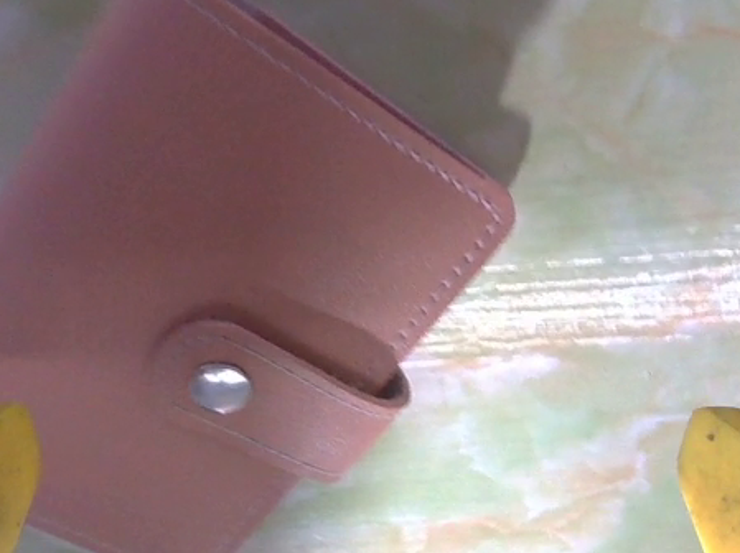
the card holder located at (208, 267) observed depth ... 9.3 centimeters
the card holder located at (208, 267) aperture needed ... 6.8 centimeters
